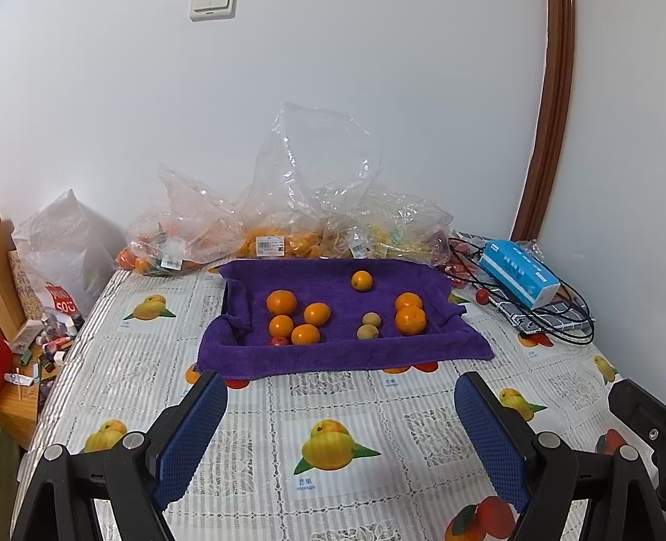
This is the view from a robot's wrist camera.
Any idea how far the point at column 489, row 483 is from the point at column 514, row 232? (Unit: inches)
28.2
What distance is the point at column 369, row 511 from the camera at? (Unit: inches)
8.7
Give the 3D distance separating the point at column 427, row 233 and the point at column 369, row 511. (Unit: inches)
16.9
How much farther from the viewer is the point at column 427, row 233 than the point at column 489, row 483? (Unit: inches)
11.0
